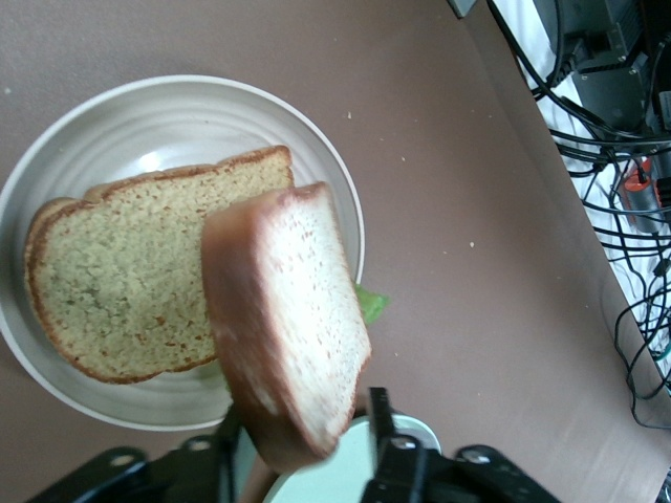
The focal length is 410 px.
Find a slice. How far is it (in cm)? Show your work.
Location: (291, 341)
Edges: (254, 198), (322, 458)
Apparent size = sqrt((322 - 254)**2 + (458 - 198)**2) = 269 px
Actual size ~ 9.0 cm
Depth = focal length * actual size / apparent size = 410 * 9.0 / 269 = 13.7 cm
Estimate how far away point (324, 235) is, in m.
0.167
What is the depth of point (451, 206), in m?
0.363
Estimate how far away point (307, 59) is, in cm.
26.0
